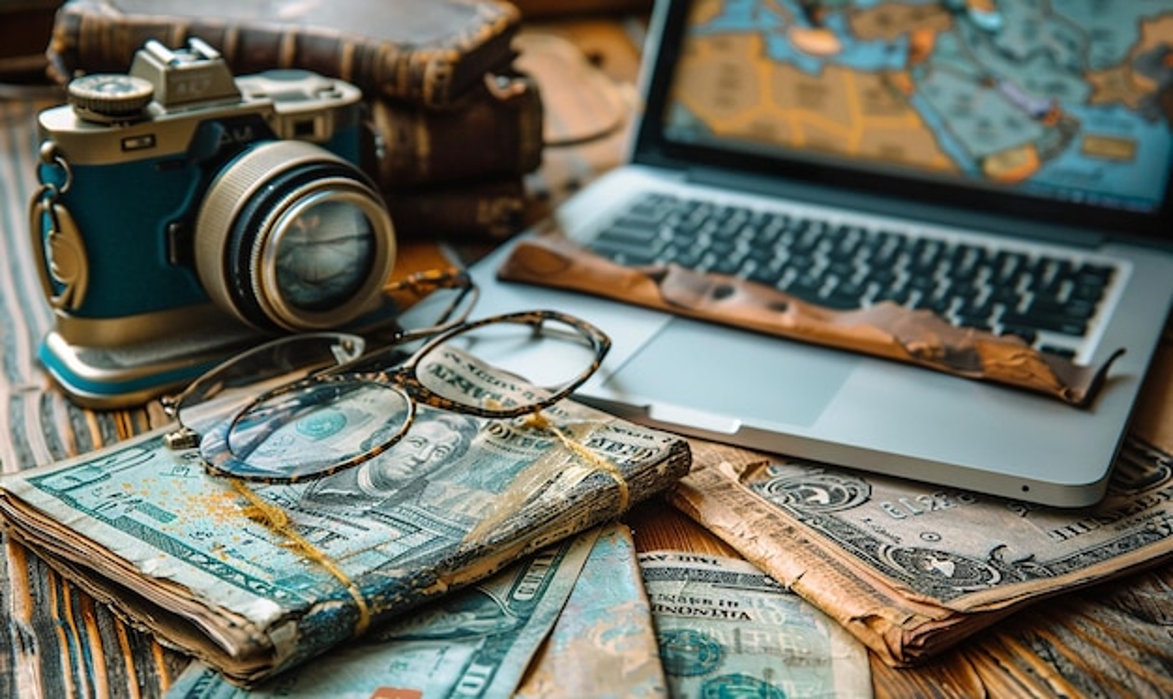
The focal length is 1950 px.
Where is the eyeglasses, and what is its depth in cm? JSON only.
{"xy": [381, 392], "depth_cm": 68.4}
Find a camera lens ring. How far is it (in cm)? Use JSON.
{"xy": [267, 225], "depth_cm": 68.3}
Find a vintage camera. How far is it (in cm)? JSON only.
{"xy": [199, 220], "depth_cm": 70.7}
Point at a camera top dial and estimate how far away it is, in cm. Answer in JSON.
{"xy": [109, 96], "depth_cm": 67.7}
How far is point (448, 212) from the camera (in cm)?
85.2
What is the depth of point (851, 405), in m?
0.694
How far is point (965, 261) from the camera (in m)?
0.800
